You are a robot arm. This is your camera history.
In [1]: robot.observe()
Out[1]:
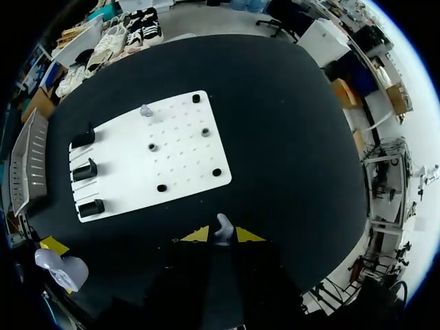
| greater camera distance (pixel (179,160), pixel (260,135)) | pixel (260,135) |
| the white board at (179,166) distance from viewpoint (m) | 0.20 |
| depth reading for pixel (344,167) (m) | 0.27 |
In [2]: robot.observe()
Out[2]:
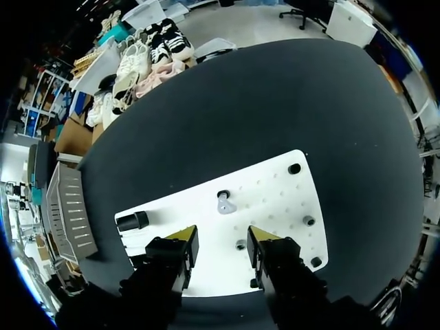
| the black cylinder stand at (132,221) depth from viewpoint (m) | 0.16 |
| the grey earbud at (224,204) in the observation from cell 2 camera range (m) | 0.12 |
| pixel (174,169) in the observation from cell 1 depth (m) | 0.20 |
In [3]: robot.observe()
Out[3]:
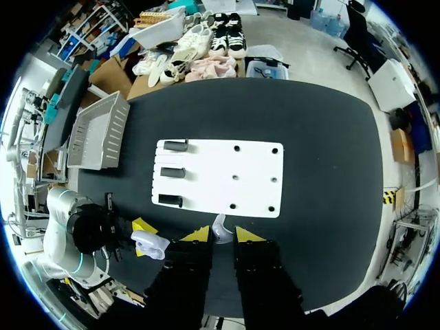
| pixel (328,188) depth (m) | 0.27 |
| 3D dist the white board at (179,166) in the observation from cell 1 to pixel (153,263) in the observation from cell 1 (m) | 0.17 |
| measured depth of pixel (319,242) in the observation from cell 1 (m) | 0.24 |
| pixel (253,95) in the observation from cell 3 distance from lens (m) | 0.32 |
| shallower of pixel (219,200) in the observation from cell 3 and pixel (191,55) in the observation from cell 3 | pixel (219,200) in the observation from cell 3 |
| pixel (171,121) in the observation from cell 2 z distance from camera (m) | 0.19 |
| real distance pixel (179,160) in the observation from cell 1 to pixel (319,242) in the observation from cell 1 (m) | 0.33 |
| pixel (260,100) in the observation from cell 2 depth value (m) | 0.17 |
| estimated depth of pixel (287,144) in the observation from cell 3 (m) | 0.30 |
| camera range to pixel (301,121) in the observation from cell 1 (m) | 0.25 |
